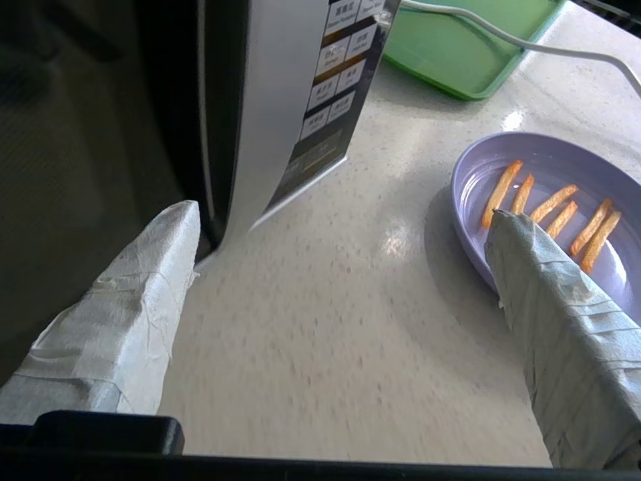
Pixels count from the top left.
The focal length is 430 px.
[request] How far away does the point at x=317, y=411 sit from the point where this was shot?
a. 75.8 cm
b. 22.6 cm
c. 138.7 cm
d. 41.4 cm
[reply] b
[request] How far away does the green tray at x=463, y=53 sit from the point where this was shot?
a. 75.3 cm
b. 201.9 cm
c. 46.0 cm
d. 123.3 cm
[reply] c
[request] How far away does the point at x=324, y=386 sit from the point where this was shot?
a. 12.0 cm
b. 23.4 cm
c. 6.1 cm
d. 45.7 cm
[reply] b
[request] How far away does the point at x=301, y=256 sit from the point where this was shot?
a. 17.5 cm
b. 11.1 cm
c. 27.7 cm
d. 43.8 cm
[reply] c
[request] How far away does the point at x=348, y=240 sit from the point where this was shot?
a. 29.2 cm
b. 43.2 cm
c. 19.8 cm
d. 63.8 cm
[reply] a
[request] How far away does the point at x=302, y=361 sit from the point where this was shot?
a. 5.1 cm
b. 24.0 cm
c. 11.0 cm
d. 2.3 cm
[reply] b
